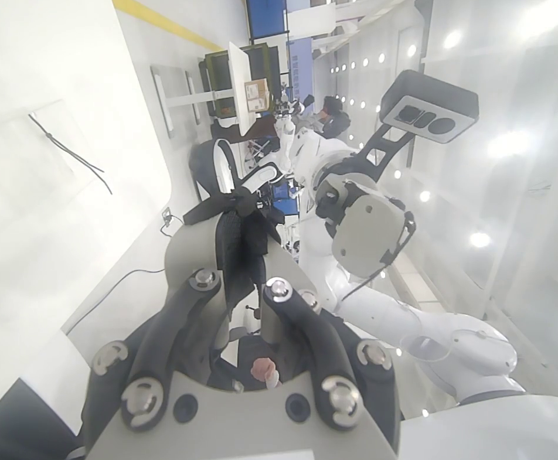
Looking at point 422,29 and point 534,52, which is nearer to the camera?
point 534,52

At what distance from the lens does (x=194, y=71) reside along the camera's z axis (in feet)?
8.14

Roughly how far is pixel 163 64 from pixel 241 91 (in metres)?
0.70

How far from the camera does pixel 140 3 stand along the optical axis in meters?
1.62

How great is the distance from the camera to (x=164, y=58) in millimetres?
1903

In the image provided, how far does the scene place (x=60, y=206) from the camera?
0.29 m

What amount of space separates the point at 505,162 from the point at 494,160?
0.15m

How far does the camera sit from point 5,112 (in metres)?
0.23

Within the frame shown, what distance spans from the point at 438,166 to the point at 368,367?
6.05 m

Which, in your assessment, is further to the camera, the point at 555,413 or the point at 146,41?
the point at 146,41

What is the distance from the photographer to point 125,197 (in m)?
0.42

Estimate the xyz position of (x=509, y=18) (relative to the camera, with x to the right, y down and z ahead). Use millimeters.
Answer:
(3081, -2885, 3862)

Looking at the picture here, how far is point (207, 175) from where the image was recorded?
220.0 centimetres

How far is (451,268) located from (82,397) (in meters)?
5.95

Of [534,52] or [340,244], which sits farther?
[534,52]

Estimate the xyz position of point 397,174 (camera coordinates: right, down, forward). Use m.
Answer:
(2.579, -1.268, 6.182)

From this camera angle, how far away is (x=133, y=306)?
1.45 metres
